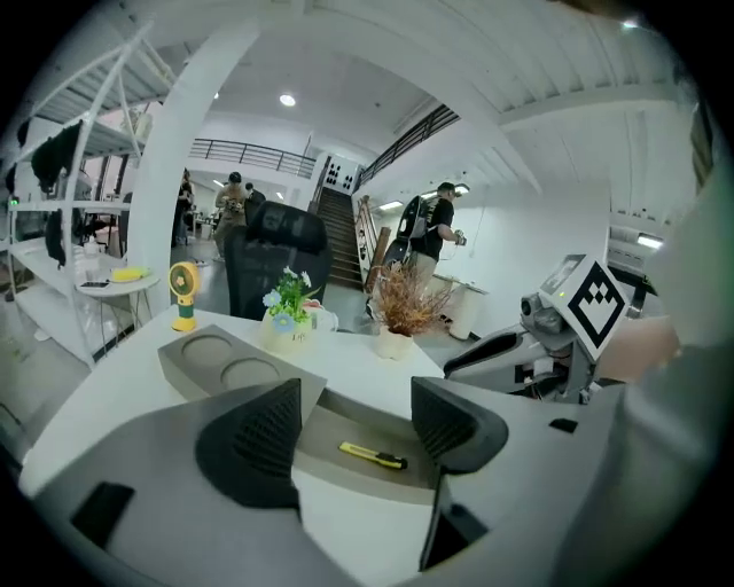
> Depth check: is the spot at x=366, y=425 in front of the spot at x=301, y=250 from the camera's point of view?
Yes.
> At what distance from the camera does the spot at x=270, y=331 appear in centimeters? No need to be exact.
About 35 cm.
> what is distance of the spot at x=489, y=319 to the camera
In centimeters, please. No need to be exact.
About 225 cm.
